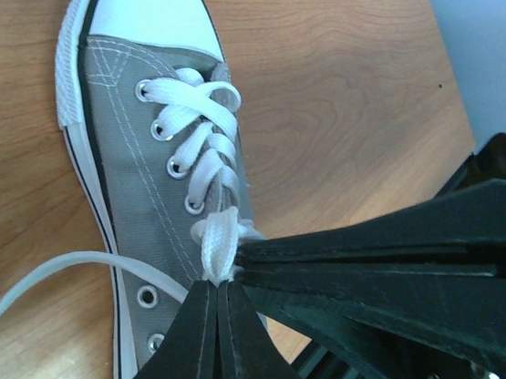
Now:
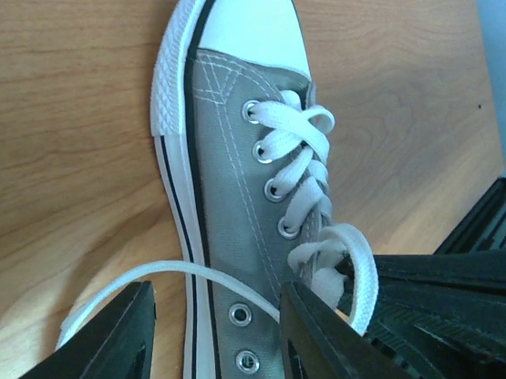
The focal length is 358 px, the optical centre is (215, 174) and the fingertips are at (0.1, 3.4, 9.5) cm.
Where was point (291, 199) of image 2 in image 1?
[192, 173]
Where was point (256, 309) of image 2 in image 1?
[162, 289]
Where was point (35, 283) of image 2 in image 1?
out of view
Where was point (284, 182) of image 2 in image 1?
[184, 157]
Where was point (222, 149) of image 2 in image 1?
[117, 131]
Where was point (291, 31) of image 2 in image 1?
[194, 13]
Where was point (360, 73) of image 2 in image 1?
[299, 58]
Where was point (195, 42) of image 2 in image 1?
[85, 30]
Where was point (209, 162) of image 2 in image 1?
[105, 145]
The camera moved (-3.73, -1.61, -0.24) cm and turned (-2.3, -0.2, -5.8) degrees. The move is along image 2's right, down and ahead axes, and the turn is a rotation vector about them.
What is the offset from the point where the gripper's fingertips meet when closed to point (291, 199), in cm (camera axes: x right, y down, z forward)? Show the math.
Match in image 1: (192, 173)
Lens distortion: small
Without the rotation = (192, 173) rotated by (2.3, 0.2, 5.8) degrees = (194, 156)
Disparity in x = 194 - 291 = -97 px
Pixels from centre = 194 - 215 = -21 px
Depth = (focal length * move right - pixels from centre * move ahead) / disparity = (358 * (-3.73) - (-21) * (-0.24)) / (-97) = (-1335.34 - 5.04) / (-97) = -1340.38 / (-97) = 13.8 cm
Right of the camera = (x - centre x) * depth / focal length = (291 - 215) * 13.8 / 358 = 2.9 cm
Down from the camera = (y - centre y) * depth / focal length = (199 - 174) * 13.8 / 358 = 1.0 cm
From the fingertips = (right, down, depth) - fingertips = (2.9, 1.0, 13.8) - (0.1, 3.4, 9.5) = (2.8, -2.4, 4.3) cm
Is that point where the fingertips would close? no
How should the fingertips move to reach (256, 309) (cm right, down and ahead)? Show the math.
Match in image 1: (162, 289)
Lens distortion: small
Without the rotation = (162, 289) rotated by (2.3, 0.2, 5.8) degrees = (153, 268)
Disparity in x = 153 - 256 = -103 px
Pixels from centre = 153 - 215 = -62 px
Depth = (focal length * move right - pixels from centre * move ahead) / disparity = (358 * (-3.73) - (-62) * (-0.24)) / (-103) = (-1335.34 - 14.88) / (-103) = -1350.22 / (-103) = 13.1 cm
Right of the camera = (x - centre x) * depth / focal length = (256 - 215) * 13.1 / 358 = 1.5 cm
Down from the camera = (y - centre y) * depth / focal length = (309 - 174) * 13.1 / 358 = 4.9 cm
From the fingertips = (right, down, depth) - fingertips = (1.5, 4.9, 13.1) - (0.1, 3.4, 9.5) = (1.4, 1.5, 3.6) cm
Is that point where the fingertips would close? no
